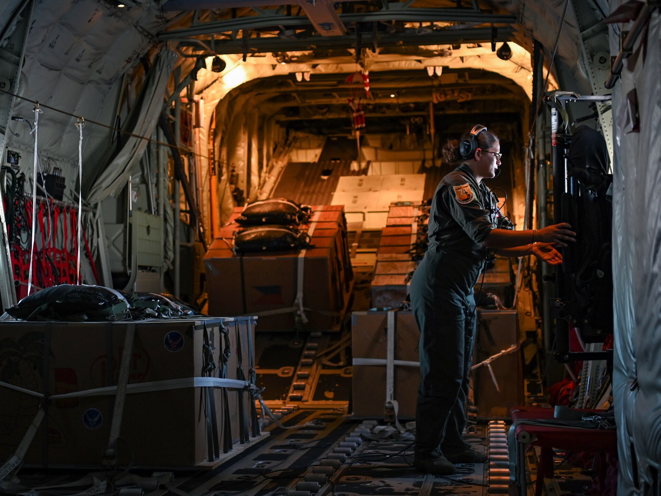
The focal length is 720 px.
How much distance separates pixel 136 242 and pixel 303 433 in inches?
147

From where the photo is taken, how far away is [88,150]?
781 cm

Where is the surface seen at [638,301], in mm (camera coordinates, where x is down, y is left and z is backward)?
(162, -938, -2176)

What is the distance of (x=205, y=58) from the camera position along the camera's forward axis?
30.7 feet

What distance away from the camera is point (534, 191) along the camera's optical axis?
28.0 feet

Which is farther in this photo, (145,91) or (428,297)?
(145,91)

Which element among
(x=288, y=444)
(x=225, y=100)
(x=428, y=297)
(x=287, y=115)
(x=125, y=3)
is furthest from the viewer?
(x=287, y=115)

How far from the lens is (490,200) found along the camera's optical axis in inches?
170

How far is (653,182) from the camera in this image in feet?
6.51

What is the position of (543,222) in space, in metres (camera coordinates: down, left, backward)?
(-0.28, -2.29, -7.71)

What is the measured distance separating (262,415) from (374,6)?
5.68 meters

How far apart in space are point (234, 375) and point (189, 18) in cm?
505

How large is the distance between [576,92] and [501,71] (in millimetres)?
3096

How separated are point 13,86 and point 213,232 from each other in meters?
5.21

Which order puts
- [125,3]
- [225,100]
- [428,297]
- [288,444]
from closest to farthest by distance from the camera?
[428,297] → [288,444] → [125,3] → [225,100]

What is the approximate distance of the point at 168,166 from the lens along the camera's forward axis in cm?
936

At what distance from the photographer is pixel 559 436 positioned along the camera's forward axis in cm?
278

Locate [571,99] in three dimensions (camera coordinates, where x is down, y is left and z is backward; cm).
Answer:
(-73, -118, -351)

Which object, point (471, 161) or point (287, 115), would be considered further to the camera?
point (287, 115)

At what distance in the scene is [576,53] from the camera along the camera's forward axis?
20.2 feet

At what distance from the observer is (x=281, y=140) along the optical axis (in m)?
14.7

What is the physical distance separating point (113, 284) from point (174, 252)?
131 centimetres

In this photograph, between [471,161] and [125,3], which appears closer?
[471,161]
